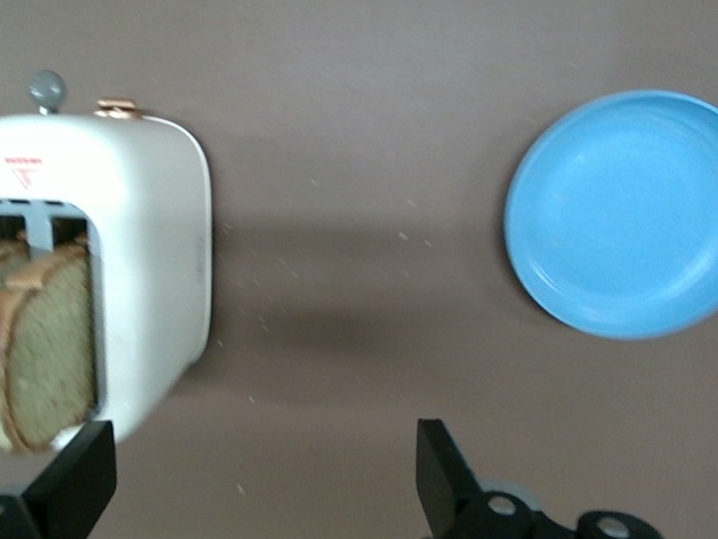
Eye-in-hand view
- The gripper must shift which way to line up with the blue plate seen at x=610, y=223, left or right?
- Right
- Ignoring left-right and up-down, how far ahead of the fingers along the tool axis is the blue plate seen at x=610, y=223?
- 0.264m
